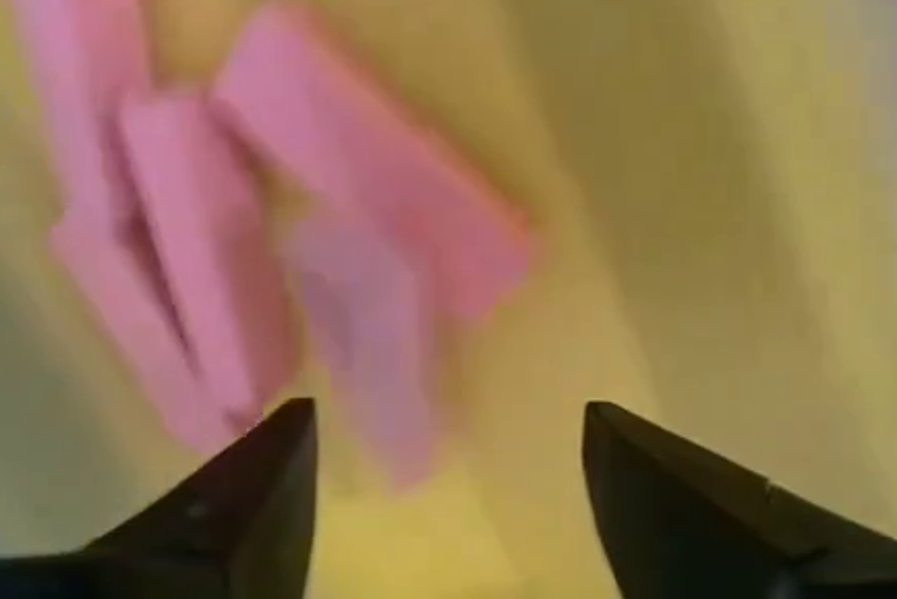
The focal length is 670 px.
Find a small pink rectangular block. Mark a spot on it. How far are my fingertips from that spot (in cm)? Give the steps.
Where the fingertips would meet: pixel (474, 428), depth ~ 10.9 cm
Small pink rectangular block: pixel (315, 115), depth ~ 13.6 cm
Forward = object depth - fingertip depth = 13.6 - 10.9 = 2.7 cm
Right of the fingertips ~ -2.9 cm
Down from the fingertips ~ -5.9 cm
Total distance = sqrt(forward**2 + right**2 + down**2) = sqrt(2.7**2 + (-2.9)**2 + (-5.9)**2) = 7.1 cm
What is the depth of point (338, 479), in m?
0.20
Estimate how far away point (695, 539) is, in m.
0.07
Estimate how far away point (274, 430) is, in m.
0.09
